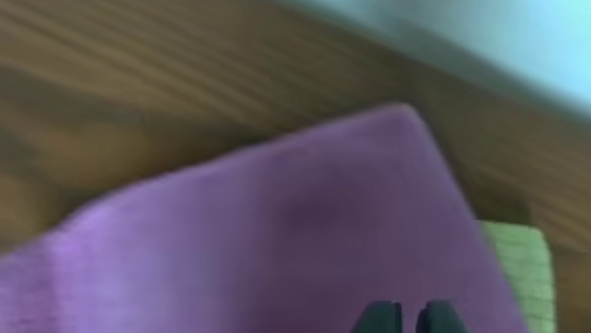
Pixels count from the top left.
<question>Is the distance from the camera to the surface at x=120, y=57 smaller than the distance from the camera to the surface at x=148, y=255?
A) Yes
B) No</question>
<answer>B</answer>
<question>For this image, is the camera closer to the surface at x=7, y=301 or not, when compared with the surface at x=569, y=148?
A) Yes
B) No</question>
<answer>A</answer>
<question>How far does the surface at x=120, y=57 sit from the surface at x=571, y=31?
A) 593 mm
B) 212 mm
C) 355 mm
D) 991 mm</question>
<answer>B</answer>
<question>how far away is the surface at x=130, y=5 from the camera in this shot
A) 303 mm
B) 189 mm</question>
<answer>A</answer>
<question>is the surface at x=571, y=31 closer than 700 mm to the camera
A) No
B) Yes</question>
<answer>B</answer>
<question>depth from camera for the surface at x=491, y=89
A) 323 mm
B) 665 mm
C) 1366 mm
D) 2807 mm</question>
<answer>A</answer>
